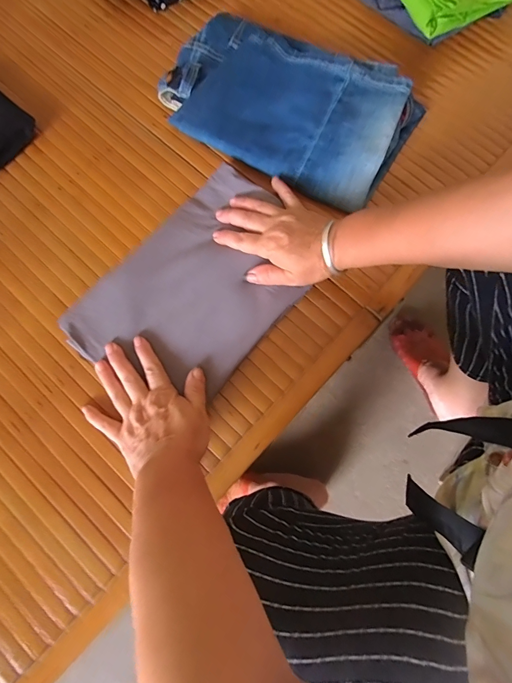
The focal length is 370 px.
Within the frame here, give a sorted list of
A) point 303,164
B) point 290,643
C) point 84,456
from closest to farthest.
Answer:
point 290,643
point 84,456
point 303,164

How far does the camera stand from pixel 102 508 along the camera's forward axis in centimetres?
38.3

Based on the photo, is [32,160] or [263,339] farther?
[32,160]

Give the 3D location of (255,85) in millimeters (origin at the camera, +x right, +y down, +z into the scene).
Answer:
(-1, -335, 481)

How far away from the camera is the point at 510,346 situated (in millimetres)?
404

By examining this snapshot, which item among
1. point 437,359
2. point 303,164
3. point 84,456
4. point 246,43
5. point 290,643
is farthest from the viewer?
point 437,359

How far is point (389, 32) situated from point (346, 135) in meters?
0.230

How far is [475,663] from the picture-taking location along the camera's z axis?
0.614ft

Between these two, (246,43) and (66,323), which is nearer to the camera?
(66,323)

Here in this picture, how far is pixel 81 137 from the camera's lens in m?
0.484

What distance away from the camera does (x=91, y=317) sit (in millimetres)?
409

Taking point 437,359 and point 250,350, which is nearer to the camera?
point 250,350

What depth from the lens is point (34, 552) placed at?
1.223ft

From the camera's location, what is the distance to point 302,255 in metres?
0.382

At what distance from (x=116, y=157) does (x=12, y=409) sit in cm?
33.2

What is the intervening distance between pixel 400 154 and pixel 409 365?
385 millimetres

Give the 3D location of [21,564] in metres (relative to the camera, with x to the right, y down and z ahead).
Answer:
(-0.235, 0.224, 0.370)

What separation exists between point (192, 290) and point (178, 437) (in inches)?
6.61

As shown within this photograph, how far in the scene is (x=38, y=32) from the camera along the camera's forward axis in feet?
1.737

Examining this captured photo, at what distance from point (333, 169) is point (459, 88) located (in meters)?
0.256

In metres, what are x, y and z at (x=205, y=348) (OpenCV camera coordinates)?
(-0.057, 0.007, 0.412)

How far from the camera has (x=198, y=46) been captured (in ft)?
1.621

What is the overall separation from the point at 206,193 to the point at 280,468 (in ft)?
1.552
